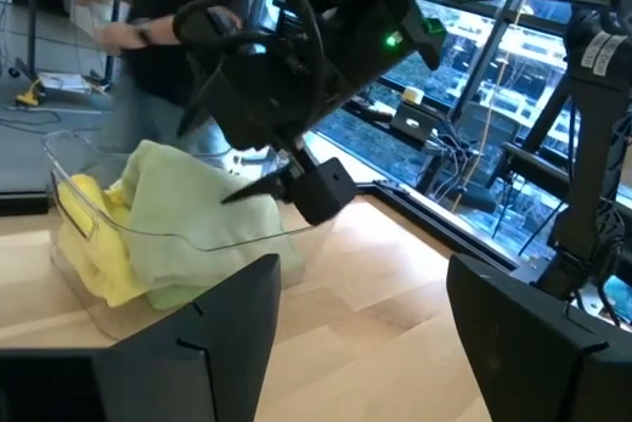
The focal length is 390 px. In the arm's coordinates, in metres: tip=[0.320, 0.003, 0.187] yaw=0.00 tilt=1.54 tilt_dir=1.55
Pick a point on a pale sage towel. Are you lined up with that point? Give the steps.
Pale sage towel: at (185, 196)
Where the gripper would land, going straight down: below the image
Gap right in the image ≈ -0.098 m
Gap up in the image ≈ 0.210 m
Image right, in the arm's axes = (cos(yaw), sin(yaw)) = (cos(0.00), sin(0.00)) = (1.000, 0.000)
Image up, in the arm's axes = (-sin(yaw), cos(yaw)) = (0.000, 1.000)
Move = gap right × image right + gap up × image up = -0.098 × (1.000, 0.000) + 0.210 × (0.000, 1.000) = (-0.098, 0.210) m
Goal = tip + move = (0.320, 0.003) + (-0.098, 0.210) = (0.222, 0.213) m
Distance to move = √((-0.098)² + 0.210²) = 0.232 m
Lined up (within 0.02 m)? 0.232 ≥ 0.02, so no
